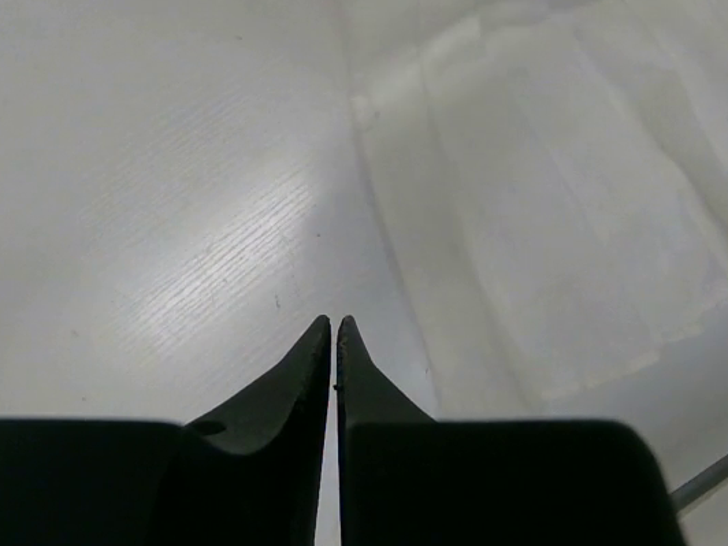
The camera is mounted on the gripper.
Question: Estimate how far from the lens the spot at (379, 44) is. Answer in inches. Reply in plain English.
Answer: From the viewpoint of this photo, the spot at (379, 44) is 12.5 in away.

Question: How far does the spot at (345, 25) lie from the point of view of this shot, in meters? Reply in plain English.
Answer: The range from the camera to the spot at (345, 25) is 0.316 m.

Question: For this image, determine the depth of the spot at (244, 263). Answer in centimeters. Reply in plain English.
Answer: In camera coordinates, the spot at (244, 263) has a depth of 33.6 cm.

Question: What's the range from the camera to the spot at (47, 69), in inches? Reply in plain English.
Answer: Relative to the camera, the spot at (47, 69) sits at a depth of 12.3 in.

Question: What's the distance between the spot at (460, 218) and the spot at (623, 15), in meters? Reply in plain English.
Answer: From the spot at (460, 218) to the spot at (623, 15) it is 0.153 m.

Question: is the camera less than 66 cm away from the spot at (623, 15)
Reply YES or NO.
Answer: YES

